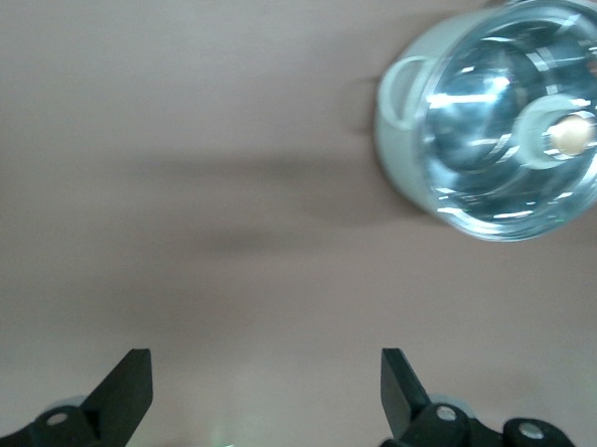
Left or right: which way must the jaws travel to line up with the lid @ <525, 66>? Looks like right.
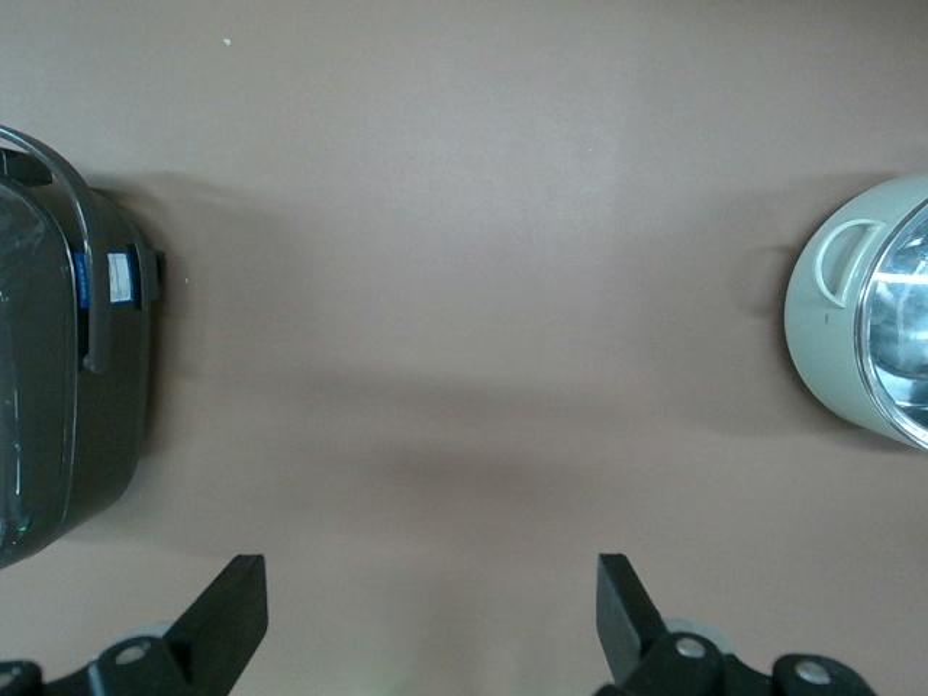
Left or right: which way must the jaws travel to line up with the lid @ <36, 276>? Looks like left.
